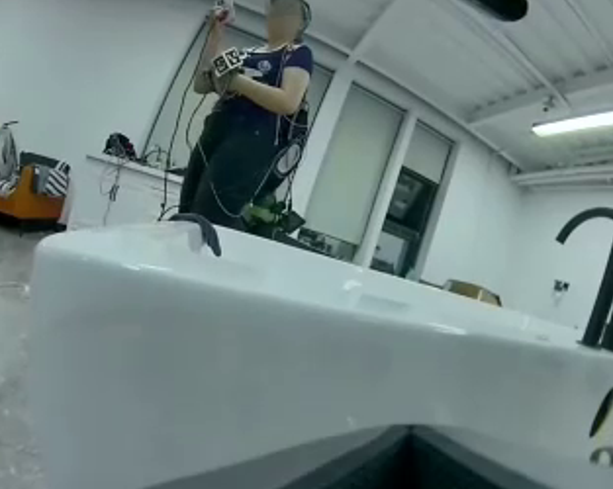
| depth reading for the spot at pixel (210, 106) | 2.9 metres. |
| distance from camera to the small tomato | Not in view. |
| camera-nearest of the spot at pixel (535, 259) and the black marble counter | Not in this picture. |
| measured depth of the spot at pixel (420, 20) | 2.2 metres. |
